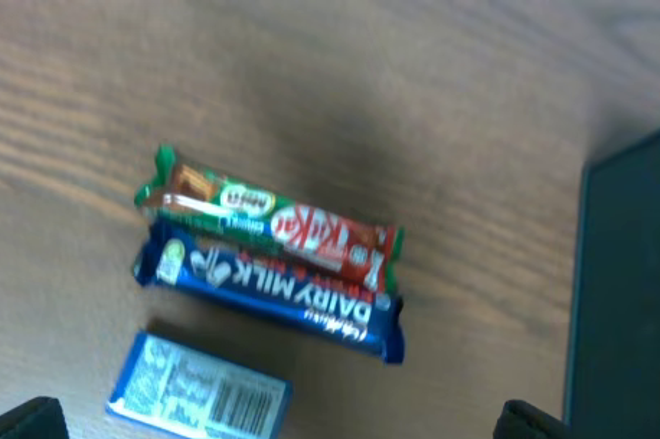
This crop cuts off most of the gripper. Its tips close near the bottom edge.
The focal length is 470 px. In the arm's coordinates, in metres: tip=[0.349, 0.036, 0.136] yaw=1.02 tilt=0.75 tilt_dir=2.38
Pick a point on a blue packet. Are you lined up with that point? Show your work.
Blue packet: pixel (183, 393)
Where the gripper would land if lowered straight down: (220, 405)
Offset right in the picture ≈ -0.016 m
Offset up in the picture ≈ 0.005 m
Picture right, in the arm's axes = (cos(yaw), sin(yaw)) = (cos(1.02), sin(1.02)) = (0.523, 0.852)
Picture up, in the arm's axes = (-sin(yaw), cos(yaw)) = (-0.852, 0.523)
Move = offset right * picture right + offset up * picture up = -0.016 * (0.523, 0.852) + 0.005 * (-0.852, 0.523) = (-0.013, -0.011) m
Goal = tip + move = (0.349, 0.036) + (-0.013, -0.011) = (0.336, 0.025) m
Length of the move = sqrt((-0.013)^2 + (-0.011)^2) = 0.017 m
Lined up (within 0.02 m)? 0.017 < 0.02, so yes
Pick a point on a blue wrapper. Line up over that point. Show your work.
Blue wrapper: pixel (261, 285)
Where the gripper would land if lowered straight down: (220, 405)
Offset right in the picture ≈ 0.019 m
Offset up in the picture ≈ 0.057 m
Picture right, in the arm's axes = (cos(yaw), sin(yaw)) = (cos(1.02), sin(1.02)) = (0.523, 0.852)
Picture up, in the arm's axes = (-sin(yaw), cos(yaw)) = (-0.852, 0.523)
Move = offset right * picture right + offset up * picture up = 0.019 * (0.523, 0.852) + 0.057 * (-0.852, 0.523) = (-0.039, 0.046) m
Goal = tip + move = (0.349, 0.036) + (-0.039, 0.046) = (0.310, 0.082) m
Length of the move = sqrt((-0.039)^2 + 0.046^2) = 0.060 m
Lined up to begin with (within 0.02 m)? 0.060 >= 0.02, so no
